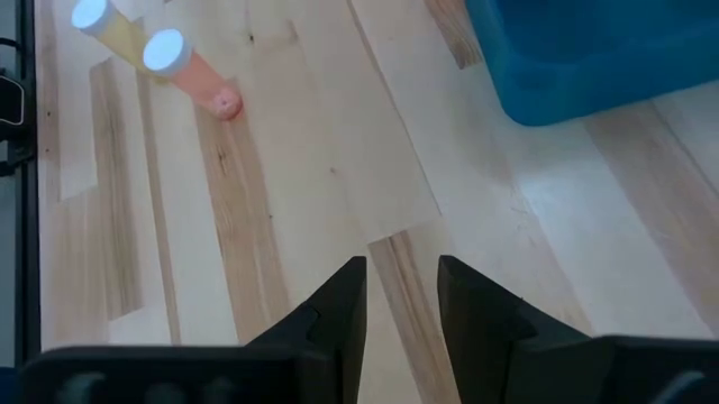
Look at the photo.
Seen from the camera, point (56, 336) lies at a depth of 24 centimeters.
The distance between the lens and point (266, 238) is 22 centimeters.
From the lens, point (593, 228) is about 18 centimeters away.
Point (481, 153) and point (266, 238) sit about 14 centimeters from each other.
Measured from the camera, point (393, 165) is 21 centimeters away.
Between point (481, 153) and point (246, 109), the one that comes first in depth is point (481, 153).
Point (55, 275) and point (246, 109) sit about 18 centimeters from each other.
